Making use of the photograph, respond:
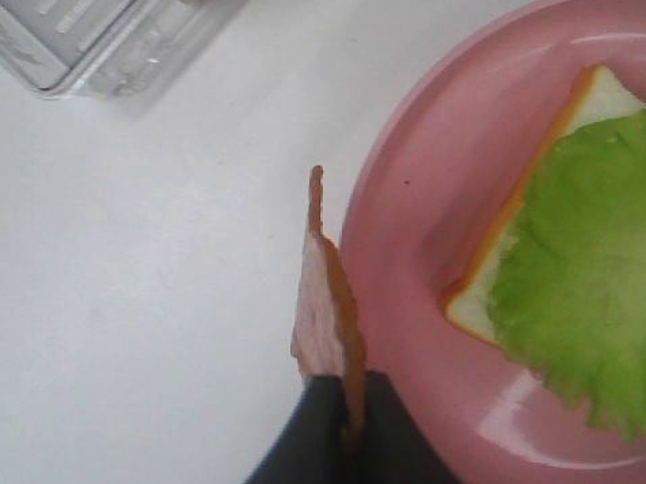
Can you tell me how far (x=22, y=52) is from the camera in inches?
9.39

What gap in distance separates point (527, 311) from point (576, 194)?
0.147 ft

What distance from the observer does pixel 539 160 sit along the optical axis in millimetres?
245

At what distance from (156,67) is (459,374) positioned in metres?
0.168

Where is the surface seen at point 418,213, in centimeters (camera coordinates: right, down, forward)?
(3.7, -1.1, 25.8)

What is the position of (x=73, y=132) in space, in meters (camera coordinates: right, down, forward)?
(-0.098, -0.043, 0.273)

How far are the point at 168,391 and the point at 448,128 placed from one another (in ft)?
0.497

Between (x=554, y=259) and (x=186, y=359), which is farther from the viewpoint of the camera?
(x=186, y=359)

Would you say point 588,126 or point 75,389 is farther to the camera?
point 75,389

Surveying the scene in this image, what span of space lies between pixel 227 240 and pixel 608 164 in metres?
0.145

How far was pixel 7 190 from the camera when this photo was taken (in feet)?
0.905

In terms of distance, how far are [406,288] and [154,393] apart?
0.361 ft

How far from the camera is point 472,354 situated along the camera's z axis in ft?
0.857

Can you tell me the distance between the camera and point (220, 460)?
0.900 ft

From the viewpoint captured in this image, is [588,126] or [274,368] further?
[274,368]

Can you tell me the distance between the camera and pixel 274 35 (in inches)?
10.52

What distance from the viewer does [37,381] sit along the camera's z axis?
0.279 metres

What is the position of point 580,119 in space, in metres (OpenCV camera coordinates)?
(0.092, -0.044, 0.241)

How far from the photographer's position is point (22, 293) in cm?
27.8

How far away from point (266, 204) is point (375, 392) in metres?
0.169

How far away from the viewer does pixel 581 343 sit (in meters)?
0.239
